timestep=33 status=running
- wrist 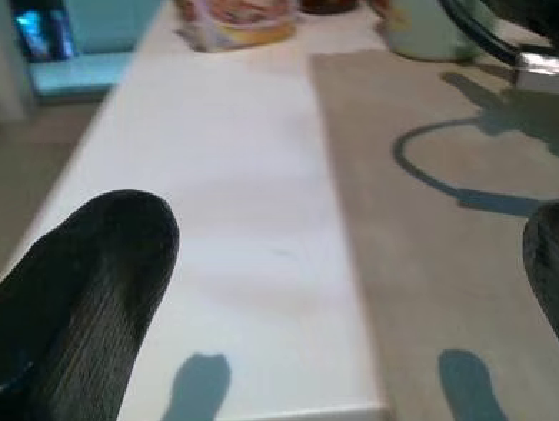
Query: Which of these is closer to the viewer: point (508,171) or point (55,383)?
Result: Point (55,383), I think.
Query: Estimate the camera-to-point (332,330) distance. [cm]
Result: Around 19.9 centimeters.
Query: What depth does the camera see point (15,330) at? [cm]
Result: Approximately 6.4 centimeters.
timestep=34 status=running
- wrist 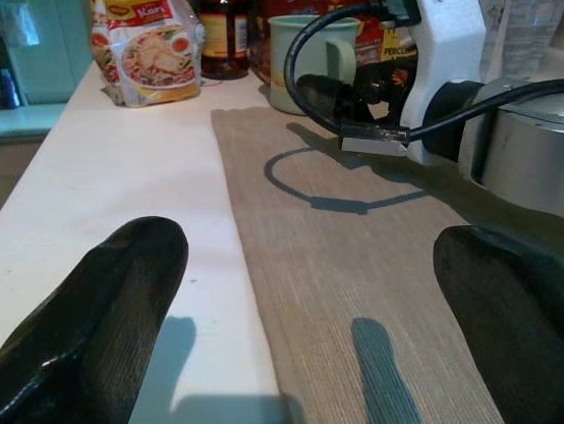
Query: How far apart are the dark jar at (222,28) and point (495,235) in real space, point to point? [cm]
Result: Just about 44.0 centimeters.
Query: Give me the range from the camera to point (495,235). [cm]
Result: The depth is 8.9 centimeters.
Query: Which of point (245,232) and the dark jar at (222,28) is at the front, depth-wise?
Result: Point (245,232), by the look of it.
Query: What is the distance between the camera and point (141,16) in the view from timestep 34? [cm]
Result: About 38.6 centimeters.
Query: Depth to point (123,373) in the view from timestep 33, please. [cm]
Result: That's 8.6 centimeters.
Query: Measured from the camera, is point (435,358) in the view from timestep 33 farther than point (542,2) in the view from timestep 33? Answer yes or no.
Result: No
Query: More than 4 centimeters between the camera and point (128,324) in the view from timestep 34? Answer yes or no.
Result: Yes
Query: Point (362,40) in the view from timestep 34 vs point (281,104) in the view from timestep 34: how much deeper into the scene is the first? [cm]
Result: That's about 6.1 centimeters.
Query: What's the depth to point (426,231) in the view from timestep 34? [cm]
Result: 23.2 centimeters.
